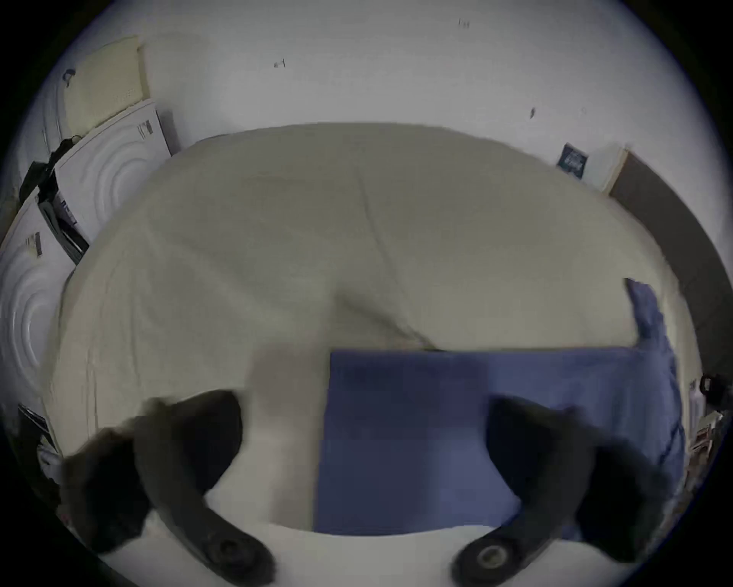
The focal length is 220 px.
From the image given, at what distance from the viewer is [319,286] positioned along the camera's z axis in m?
0.170

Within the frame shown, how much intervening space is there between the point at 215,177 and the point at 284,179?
0.610ft

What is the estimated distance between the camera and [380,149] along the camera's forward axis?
1.240 ft

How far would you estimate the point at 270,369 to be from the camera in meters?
0.131

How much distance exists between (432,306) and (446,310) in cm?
1.2

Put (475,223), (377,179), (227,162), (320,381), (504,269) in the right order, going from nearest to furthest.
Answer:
(320,381)
(504,269)
(475,223)
(377,179)
(227,162)

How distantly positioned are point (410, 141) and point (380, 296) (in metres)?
0.460

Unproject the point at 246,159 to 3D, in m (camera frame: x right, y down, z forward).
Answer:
(-0.268, -0.299, 0.370)

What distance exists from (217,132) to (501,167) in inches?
43.77

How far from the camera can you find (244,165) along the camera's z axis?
1.127 ft

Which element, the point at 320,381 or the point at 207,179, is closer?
the point at 320,381

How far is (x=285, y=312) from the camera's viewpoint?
0.512 feet

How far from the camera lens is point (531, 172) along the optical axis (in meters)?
0.408

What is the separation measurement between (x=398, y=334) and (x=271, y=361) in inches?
3.56

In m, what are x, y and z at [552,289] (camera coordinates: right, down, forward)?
(0.199, -0.005, 0.177)

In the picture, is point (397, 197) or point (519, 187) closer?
point (397, 197)

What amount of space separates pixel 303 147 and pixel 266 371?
1.515 feet

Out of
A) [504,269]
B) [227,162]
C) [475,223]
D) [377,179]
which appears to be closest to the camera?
[504,269]

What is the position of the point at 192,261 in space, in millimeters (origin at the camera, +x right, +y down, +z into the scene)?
(-193, -36, 187)

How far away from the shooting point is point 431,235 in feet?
0.690

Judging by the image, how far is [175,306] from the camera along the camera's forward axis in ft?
0.508

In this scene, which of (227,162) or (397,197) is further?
(227,162)

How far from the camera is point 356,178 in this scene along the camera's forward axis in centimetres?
28.4
